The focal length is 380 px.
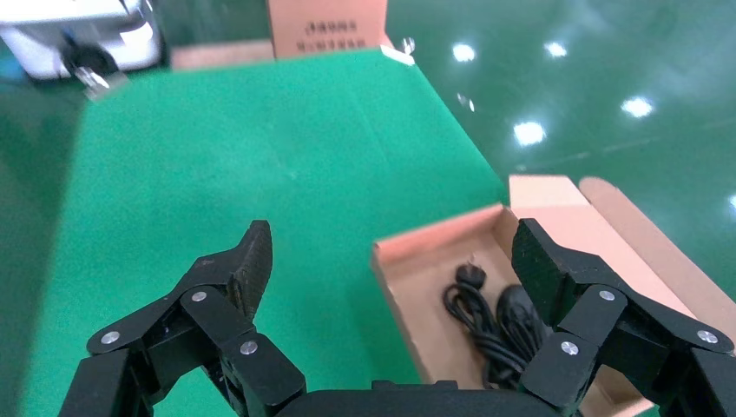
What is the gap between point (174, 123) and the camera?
596 millimetres

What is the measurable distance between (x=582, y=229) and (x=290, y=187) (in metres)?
0.405

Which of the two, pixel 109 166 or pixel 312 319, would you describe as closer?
pixel 312 319

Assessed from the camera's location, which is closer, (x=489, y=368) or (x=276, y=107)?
(x=489, y=368)

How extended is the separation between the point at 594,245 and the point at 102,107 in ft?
2.528

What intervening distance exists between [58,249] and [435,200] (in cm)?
47.0

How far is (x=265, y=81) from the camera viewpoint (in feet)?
2.226

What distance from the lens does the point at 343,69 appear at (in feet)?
2.356

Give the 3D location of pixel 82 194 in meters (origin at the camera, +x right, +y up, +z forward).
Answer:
(-0.382, 0.025, 0.498)

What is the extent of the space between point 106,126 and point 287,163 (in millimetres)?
297

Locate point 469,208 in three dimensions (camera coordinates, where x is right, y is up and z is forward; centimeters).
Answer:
(13.7, 0.6, 52.1)

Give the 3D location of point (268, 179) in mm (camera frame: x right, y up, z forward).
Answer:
(-143, 47, 533)

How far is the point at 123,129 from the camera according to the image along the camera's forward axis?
58.1 centimetres

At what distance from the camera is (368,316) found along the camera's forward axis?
1.361 ft

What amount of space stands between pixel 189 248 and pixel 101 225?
0.402ft

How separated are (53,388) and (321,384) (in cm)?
24.8

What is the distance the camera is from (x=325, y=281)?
1.437 feet

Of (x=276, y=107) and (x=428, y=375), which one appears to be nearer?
(x=428, y=375)

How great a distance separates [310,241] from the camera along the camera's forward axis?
1.548 ft

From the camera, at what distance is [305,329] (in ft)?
1.314

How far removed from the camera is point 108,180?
51.5 centimetres
